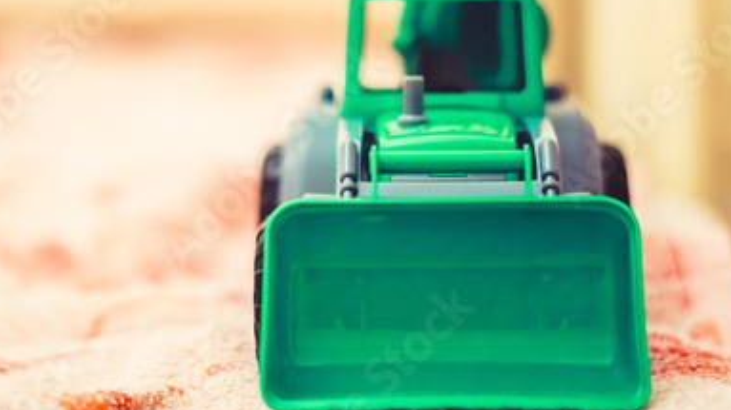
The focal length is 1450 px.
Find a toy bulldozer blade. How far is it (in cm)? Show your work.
Position in the image: (455, 304)
Opposite edges: (264, 304), (642, 307)
Size in pixels = sqrt((642 - 264)^2 + (307 - 304)^2) = 378 px
Real size: about 11.8 cm
Depth = focal length * real size / size in pixels = 1450 * 11.8 / 378 = 45.3 cm
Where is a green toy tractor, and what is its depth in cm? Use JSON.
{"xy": [449, 212], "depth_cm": 45.1}
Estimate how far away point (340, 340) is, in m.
0.455
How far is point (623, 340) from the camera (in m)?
0.450
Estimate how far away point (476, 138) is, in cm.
47.6
